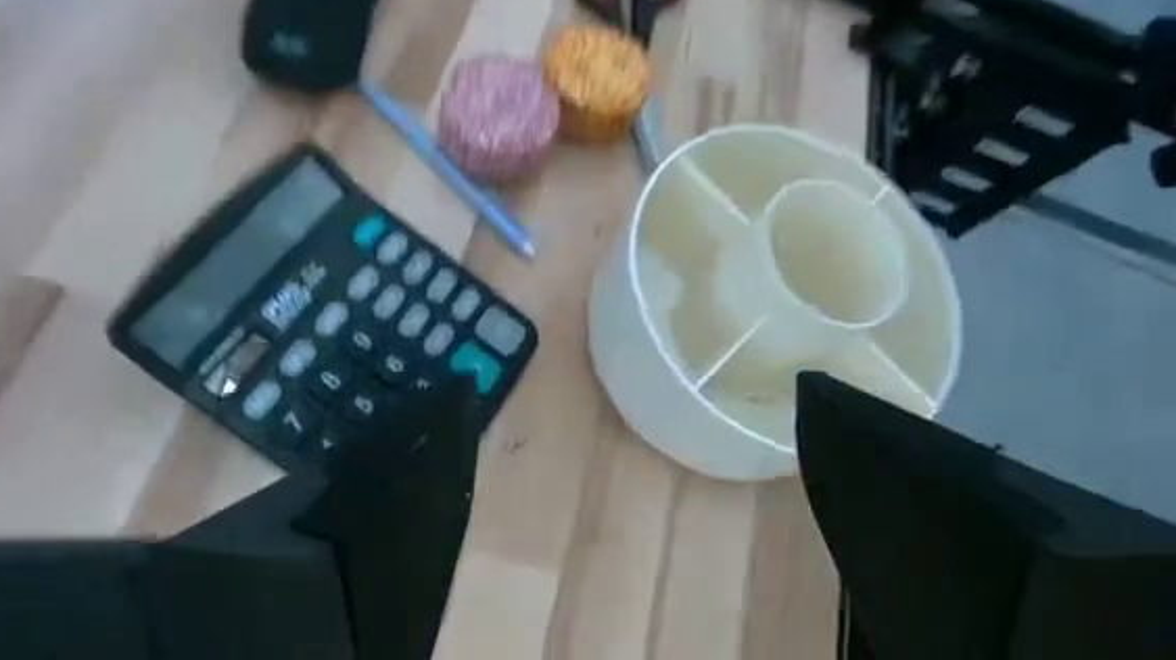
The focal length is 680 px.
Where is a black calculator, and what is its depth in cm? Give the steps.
Position in the image: (324, 305)
Edges: (242, 442), (415, 229)
Size in the image = sqrt((415 - 242)^2 + (442 - 229)^2) = 274 px
True size ≈ 11.9 cm
Depth = focal length * true size / size in the image = 680 * 11.9 / 274 = 29.5 cm
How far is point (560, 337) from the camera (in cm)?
36.4
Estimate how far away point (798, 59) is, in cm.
52.2
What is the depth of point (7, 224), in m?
0.310
